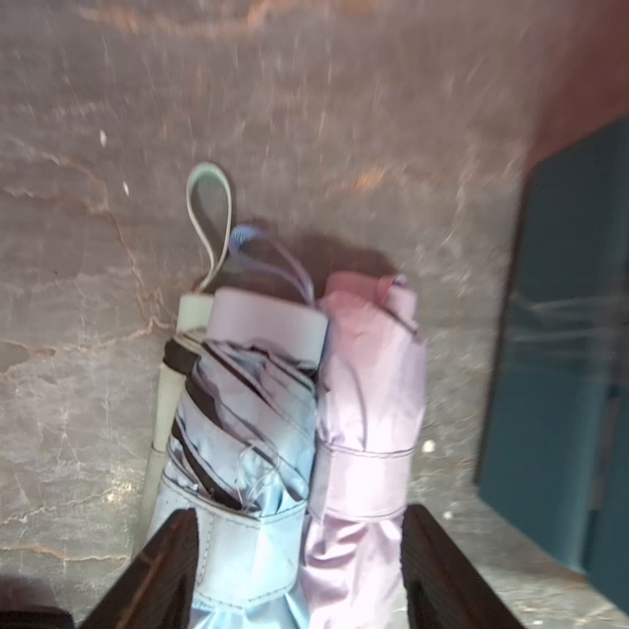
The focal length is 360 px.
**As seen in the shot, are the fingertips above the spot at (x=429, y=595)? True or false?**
True.

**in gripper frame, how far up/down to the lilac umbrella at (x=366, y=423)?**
Down: 1.0 in.

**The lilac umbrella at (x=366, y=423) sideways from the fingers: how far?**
Right: 1.2 in.

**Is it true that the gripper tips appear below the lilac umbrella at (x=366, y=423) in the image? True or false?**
True.

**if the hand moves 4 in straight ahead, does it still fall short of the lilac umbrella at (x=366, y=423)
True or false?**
False.

